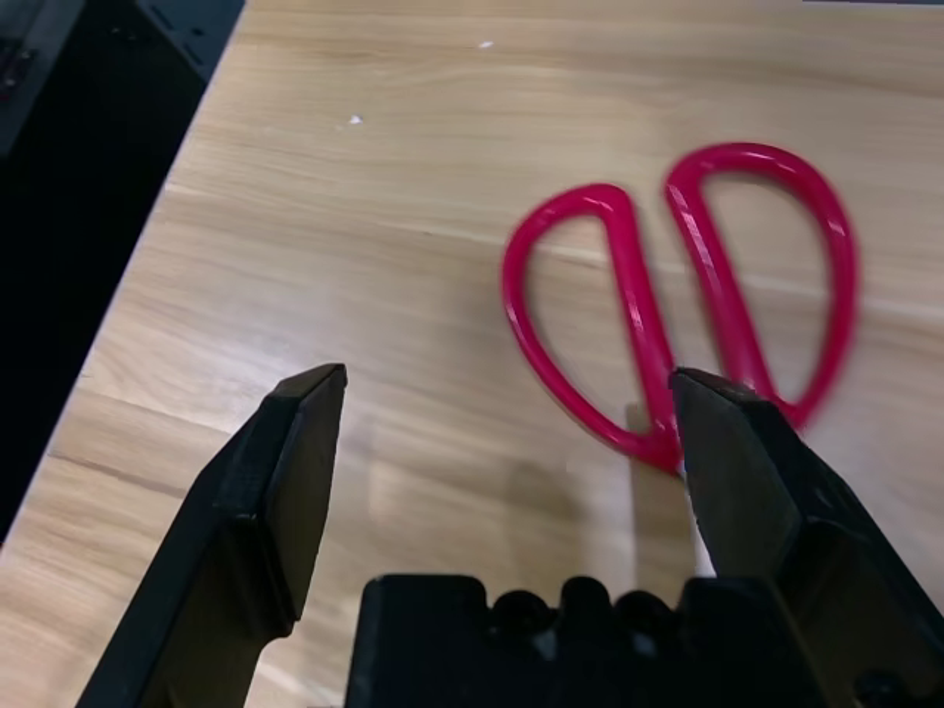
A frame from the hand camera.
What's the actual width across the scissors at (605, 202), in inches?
1.5
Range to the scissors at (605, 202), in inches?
6.5
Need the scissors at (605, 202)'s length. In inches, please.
2.9
